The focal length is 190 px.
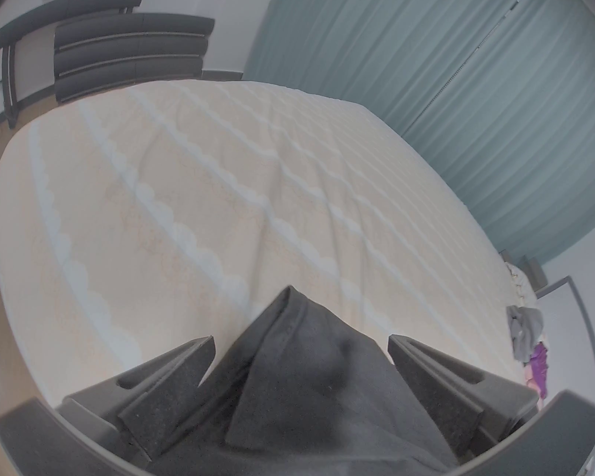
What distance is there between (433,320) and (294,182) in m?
0.260

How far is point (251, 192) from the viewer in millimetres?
188

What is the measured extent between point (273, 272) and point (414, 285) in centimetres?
19.7

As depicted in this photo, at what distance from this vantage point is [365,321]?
0.163 metres

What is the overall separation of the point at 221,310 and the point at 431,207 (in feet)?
1.844

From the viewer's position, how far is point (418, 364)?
6.1cm

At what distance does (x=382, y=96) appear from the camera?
1187mm

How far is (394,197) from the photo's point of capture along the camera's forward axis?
1.152 ft

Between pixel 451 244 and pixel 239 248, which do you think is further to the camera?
pixel 451 244

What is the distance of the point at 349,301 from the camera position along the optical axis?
0.550 feet

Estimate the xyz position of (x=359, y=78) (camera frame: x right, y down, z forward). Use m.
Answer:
(0.479, -1.265, 1.210)

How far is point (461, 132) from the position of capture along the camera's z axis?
98.2 cm

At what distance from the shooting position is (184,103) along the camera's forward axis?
22.7 centimetres

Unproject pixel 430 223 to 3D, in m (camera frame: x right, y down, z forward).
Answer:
(0.307, -0.036, 0.386)

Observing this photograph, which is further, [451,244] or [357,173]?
[451,244]

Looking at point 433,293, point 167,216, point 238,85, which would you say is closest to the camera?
point 167,216

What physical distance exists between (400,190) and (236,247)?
39.5cm

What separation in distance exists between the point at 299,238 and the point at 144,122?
0.236m

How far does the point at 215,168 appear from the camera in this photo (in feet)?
0.615

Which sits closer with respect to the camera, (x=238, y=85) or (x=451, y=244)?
(x=238, y=85)

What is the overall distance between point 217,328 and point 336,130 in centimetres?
48.1

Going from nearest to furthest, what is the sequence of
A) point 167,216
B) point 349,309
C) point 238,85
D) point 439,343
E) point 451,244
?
point 167,216
point 349,309
point 439,343
point 238,85
point 451,244

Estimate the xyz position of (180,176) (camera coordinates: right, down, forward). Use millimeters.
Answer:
(-111, -59, 161)
